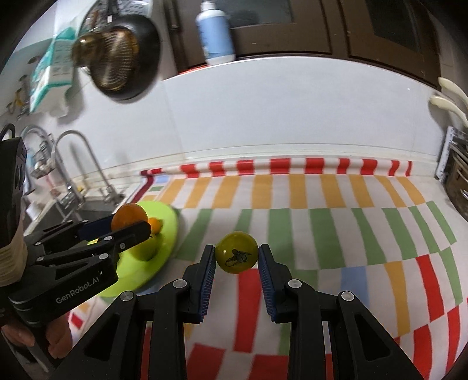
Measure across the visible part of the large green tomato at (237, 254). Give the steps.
Actual size ≈ 2.6 cm
Edges: (228, 233), (244, 270)
Size in the image = sqrt((244 - 228)^2 + (270 - 233)^2) = 40 px
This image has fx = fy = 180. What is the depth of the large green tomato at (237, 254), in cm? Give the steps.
Distance from the camera = focal length * actual size / size in the image = 180 * 2.6 / 40 = 11.7 cm
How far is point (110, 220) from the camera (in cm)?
15.5
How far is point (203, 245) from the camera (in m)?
0.267
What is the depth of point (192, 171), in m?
0.421
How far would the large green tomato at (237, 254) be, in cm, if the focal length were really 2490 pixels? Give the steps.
Distance from the camera = focal length * actual size / size in the image = 2490 * 2.6 / 40 = 161.8 cm
